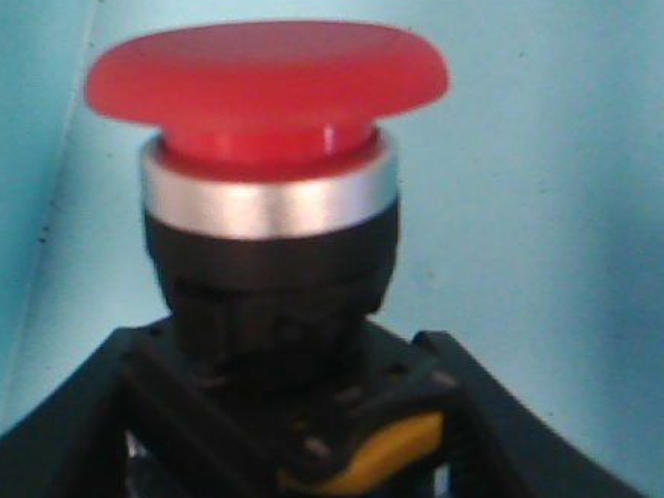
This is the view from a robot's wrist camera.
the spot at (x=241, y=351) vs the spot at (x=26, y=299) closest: spot at (x=241, y=351)
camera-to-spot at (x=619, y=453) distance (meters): 0.213
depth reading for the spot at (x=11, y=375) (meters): 0.201
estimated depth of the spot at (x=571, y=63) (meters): 0.231
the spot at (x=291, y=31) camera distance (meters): 0.096
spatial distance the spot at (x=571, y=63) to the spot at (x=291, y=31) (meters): 0.159
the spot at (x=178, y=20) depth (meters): 0.226
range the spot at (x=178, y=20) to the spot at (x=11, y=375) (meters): 0.115
